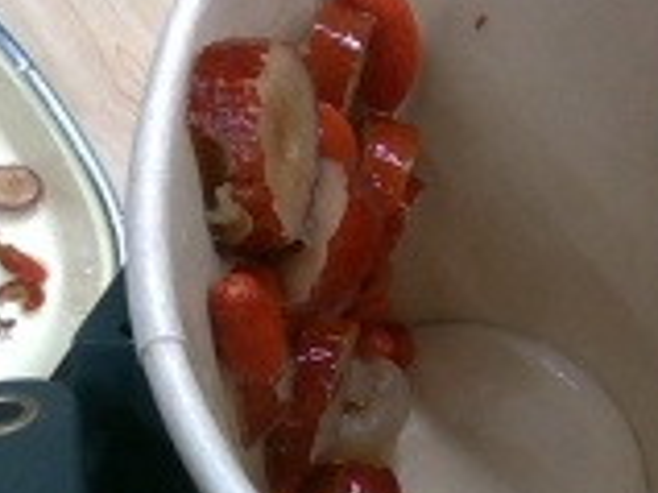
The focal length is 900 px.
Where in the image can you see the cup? (602, 234)
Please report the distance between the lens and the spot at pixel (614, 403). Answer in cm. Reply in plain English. The depth of the spot at pixel (614, 403) is 15.3 centimeters.
